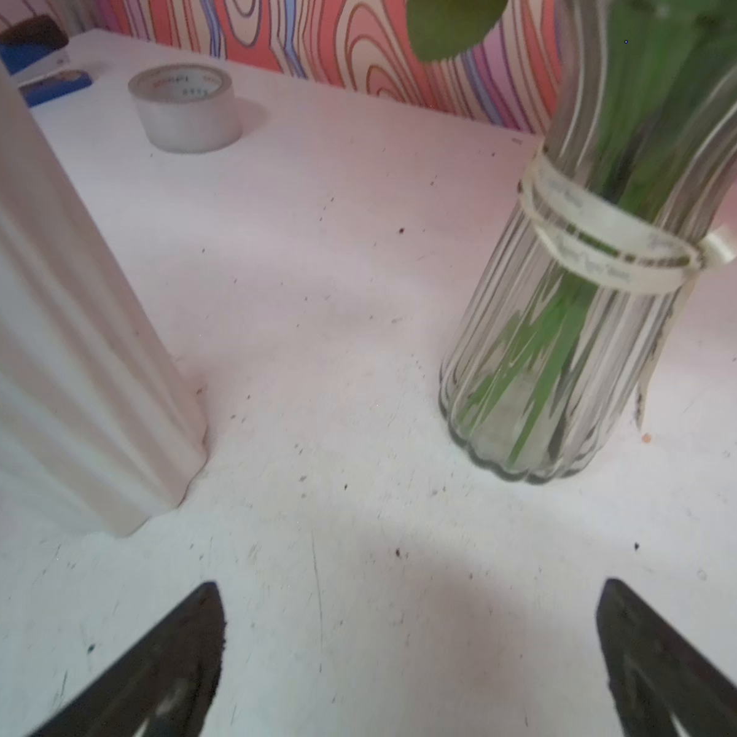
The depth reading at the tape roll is 41 cm.
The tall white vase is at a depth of 12 cm.
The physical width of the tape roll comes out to 9 cm.
